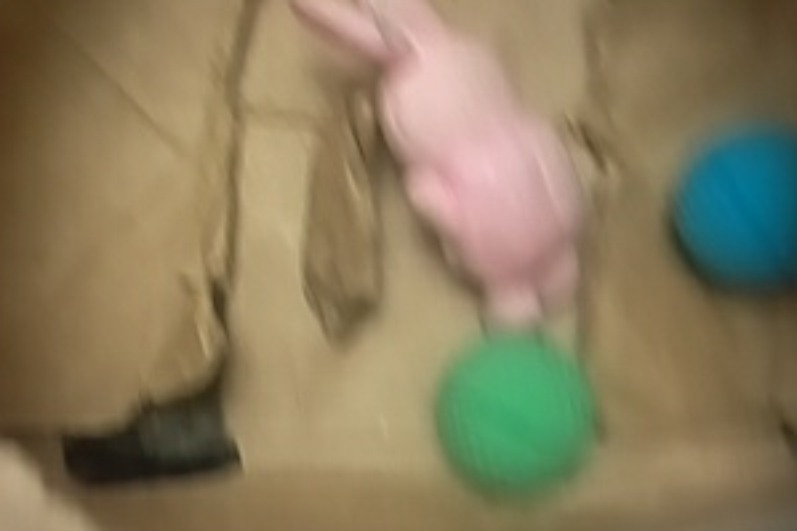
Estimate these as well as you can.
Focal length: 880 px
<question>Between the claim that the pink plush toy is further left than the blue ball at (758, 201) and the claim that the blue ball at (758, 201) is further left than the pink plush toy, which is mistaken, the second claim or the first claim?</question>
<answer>The second claim</answer>
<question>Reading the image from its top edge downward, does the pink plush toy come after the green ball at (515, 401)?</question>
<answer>No</answer>
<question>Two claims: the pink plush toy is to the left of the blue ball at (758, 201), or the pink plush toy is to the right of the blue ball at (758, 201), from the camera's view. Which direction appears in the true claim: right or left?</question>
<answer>Left</answer>
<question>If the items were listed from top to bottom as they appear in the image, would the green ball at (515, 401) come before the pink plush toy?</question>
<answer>No</answer>
